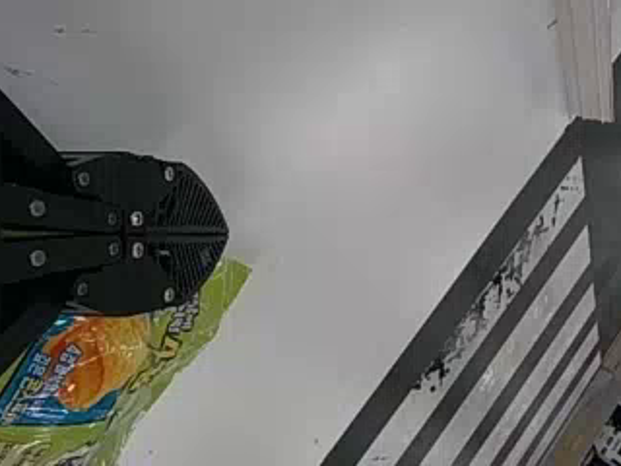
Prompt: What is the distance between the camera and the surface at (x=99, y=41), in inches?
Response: approx. 7.4 in

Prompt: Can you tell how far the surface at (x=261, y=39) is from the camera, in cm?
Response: approx. 22.7 cm

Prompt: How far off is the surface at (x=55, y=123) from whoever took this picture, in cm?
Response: approx. 19.0 cm

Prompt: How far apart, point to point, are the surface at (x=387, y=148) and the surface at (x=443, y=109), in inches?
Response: approx. 2.6 in

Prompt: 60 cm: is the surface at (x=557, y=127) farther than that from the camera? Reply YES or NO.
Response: NO

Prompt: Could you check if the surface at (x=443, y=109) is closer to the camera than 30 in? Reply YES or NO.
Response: YES

